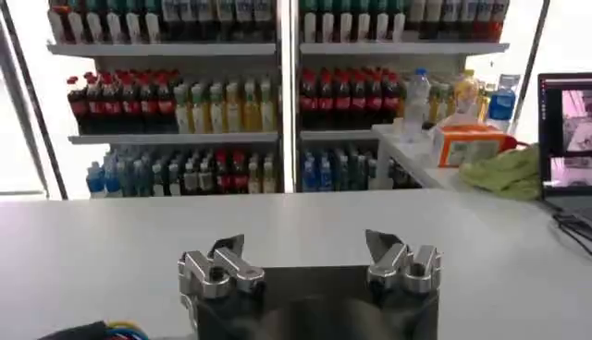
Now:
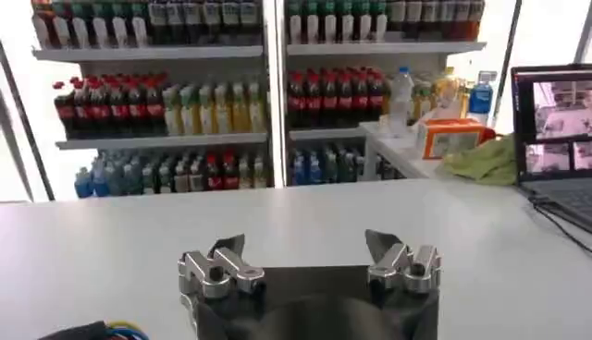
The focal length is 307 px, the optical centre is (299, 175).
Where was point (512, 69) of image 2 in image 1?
[540, 76]
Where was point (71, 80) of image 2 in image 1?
[85, 75]
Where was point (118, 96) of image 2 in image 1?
[130, 92]
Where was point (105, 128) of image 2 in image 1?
[117, 124]
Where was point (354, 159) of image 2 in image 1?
[366, 161]
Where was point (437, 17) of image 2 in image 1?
[457, 16]
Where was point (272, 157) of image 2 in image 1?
[282, 157]
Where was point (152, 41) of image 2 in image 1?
[165, 37]
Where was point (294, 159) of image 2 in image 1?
[305, 160]
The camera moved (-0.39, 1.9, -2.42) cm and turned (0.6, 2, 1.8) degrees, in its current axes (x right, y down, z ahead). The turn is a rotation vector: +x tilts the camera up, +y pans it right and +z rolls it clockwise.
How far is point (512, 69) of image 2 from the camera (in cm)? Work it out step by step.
In image 1: (540, 76)
Lens distortion: small
Corrected for the turn = (540, 76) rotated by (-0.6, -2, -1.8) degrees = (519, 75)
Parallax in x = 519 - 512 = 7 px, too small to triangulate
Depth ≈ 62.8 cm
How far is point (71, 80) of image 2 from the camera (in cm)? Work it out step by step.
In image 1: (85, 75)
Lens distortion: small
Corrected for the turn = (85, 75) rotated by (-0.6, -2, -1.8) degrees = (66, 83)
Parallax in x = 66 - 71 = -5 px, too small to triangulate
Depth ≈ 131.7 cm
